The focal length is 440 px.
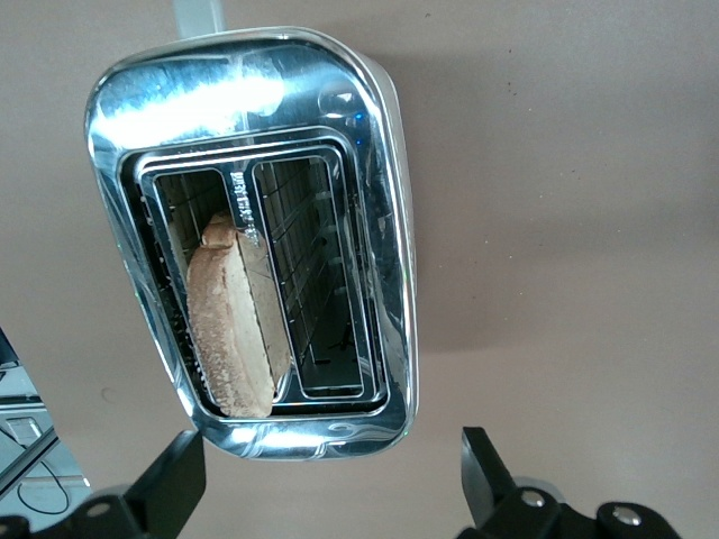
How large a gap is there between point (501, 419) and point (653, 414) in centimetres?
15.9

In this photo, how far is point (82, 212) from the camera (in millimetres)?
423

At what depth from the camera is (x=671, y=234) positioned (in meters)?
0.383

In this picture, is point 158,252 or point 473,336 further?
point 473,336

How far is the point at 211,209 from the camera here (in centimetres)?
25.1

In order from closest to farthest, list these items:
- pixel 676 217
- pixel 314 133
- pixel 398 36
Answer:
pixel 314 133
pixel 398 36
pixel 676 217

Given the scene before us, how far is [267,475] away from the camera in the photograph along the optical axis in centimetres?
55.9

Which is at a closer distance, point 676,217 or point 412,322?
point 412,322

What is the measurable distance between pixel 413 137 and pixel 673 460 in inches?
18.26

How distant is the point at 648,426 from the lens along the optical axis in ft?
1.544

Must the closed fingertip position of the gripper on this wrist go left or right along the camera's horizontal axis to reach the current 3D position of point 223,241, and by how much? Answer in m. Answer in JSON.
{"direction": "left", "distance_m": 0.059}

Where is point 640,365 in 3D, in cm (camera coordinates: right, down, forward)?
(28.3, 9.3, 44.0)

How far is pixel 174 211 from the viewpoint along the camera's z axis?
0.753 feet

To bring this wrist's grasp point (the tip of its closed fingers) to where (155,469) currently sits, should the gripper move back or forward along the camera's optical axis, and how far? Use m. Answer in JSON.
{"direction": "back", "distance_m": 0.042}

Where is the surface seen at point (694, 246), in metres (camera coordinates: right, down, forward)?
(0.296, -0.025, 0.385)

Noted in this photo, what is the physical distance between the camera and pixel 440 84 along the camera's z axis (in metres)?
0.351

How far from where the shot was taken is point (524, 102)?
35.0cm

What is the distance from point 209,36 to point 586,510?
2.054 ft

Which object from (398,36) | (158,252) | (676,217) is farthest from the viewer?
(676,217)

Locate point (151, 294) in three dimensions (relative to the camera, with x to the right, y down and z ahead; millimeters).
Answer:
(-117, 11, 239)

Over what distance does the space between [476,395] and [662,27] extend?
36.5 cm

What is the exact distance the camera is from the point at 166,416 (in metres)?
0.525

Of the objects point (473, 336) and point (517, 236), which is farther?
point (473, 336)

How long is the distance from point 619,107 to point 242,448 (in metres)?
0.380

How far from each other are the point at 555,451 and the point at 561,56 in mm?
414

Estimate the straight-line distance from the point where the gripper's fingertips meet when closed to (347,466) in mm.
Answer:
414

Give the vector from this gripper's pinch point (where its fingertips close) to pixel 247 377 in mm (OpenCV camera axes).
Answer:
(-45, -13, 44)
